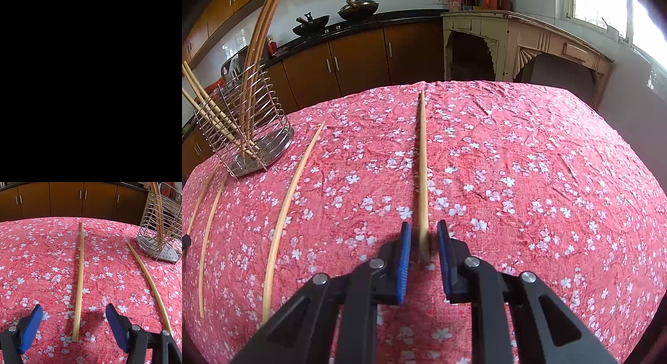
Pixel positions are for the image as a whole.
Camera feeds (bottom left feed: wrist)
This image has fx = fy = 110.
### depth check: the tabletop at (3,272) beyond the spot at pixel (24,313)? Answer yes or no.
yes

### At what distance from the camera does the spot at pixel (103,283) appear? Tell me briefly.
Roughly 15.2 centimetres.

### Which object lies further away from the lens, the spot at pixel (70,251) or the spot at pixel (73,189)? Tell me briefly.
I'd go with the spot at pixel (73,189).

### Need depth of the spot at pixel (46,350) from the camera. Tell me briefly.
The depth is 8.6 centimetres.

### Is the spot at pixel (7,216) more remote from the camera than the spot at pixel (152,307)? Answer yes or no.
yes

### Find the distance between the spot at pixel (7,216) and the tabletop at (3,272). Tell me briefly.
146.1 centimetres

